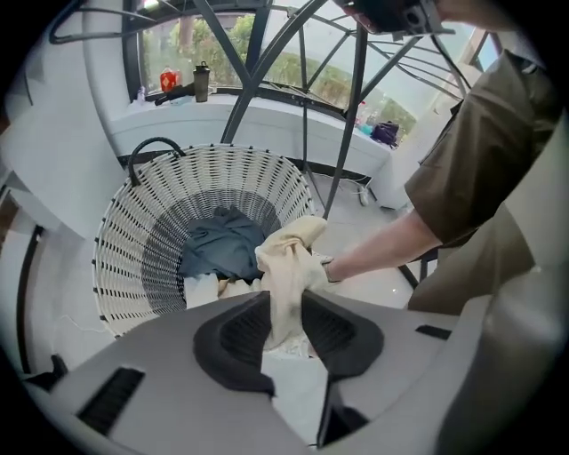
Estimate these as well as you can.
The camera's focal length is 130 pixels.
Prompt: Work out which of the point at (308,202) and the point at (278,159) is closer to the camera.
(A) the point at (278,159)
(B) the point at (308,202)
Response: (B)

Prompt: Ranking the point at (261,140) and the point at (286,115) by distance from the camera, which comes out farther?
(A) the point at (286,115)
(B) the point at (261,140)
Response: (B)

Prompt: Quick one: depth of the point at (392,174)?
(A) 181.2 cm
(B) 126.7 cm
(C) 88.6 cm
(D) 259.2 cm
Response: (C)

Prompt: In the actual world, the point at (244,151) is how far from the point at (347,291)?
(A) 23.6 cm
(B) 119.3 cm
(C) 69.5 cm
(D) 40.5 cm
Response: (C)

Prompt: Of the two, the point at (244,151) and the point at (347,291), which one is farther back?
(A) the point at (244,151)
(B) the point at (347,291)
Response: (B)

